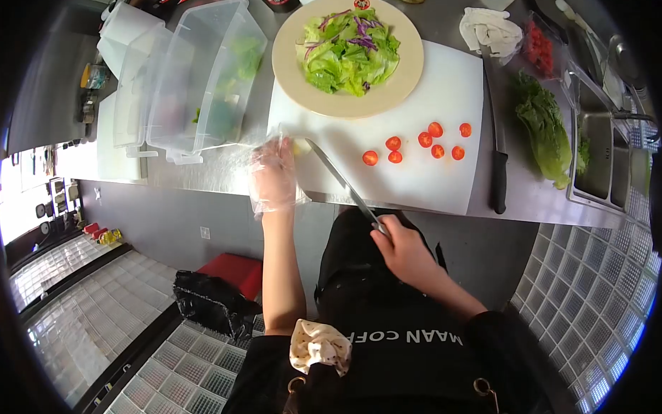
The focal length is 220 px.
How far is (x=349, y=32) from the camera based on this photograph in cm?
26.5

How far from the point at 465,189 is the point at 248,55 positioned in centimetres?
50.8

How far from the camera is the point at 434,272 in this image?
29.4 cm

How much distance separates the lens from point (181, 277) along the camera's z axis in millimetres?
1025

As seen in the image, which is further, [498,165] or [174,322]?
[174,322]

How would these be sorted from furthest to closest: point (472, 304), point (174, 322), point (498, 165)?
point (174, 322) > point (498, 165) > point (472, 304)

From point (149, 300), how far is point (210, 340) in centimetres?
60.1

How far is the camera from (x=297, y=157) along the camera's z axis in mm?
352

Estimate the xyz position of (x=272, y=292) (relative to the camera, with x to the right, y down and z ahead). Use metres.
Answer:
(-0.094, 0.137, 0.325)

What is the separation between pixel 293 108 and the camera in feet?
1.167

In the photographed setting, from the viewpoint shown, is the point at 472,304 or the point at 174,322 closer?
the point at 472,304

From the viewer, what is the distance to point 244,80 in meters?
0.364

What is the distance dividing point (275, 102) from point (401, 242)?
1.057ft

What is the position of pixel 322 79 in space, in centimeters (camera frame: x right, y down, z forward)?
(-1.5, -20.4, 30.8)

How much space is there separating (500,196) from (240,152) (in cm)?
54.8

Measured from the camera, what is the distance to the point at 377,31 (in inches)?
10.48

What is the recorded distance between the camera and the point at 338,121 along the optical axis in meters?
0.354

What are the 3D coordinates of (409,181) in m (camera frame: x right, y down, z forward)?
(0.139, -0.046, 0.371)

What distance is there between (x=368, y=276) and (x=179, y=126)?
0.533 metres

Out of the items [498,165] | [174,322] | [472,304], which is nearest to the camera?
[472,304]

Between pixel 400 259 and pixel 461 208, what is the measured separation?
17.8 cm

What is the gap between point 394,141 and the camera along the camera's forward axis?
343 mm

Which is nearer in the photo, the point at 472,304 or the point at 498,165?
the point at 472,304
